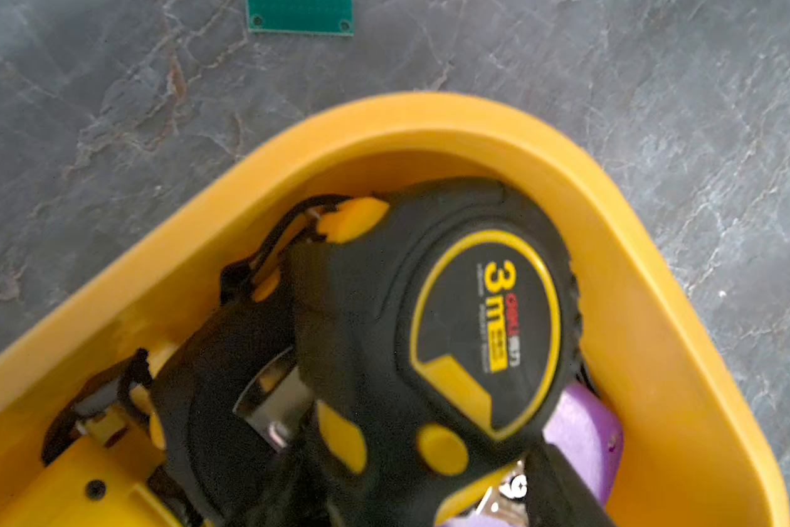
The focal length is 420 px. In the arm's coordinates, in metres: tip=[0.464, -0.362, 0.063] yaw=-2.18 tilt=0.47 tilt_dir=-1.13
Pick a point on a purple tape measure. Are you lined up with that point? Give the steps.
Purple tape measure: pixel (583, 435)
Spot straight below the gripper: (373, 391)
Error right in the picture: about 0.059 m
Error up in the picture: about -0.008 m
Picture right, in the arm's axes = (cos(yaw), sin(yaw)) = (cos(-2.18), sin(-2.18)) = (-0.572, -0.820)
Picture up, in the arm's axes = (-sin(yaw), cos(yaw)) = (0.820, -0.572)
Move = error right * picture right + error up * picture up = 0.059 * (-0.572, -0.820) + (-0.008) * (0.820, -0.572) = (-0.040, -0.044) m
Target = tip + move = (0.464, -0.362) + (-0.040, -0.044) = (0.424, -0.406) m
Distance to move = sqrt((-0.040)^2 + (-0.044)^2) = 0.059 m
Lined up (within 0.02 m)? 0.059 >= 0.02, so no
